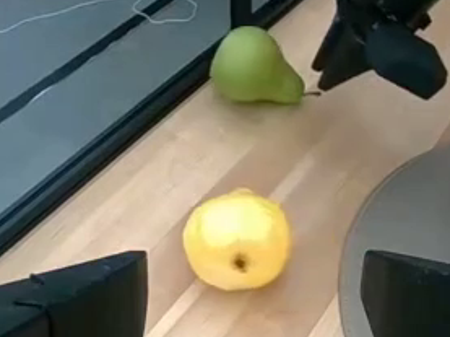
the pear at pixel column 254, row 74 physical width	0.086 m
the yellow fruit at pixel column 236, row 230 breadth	0.081 m
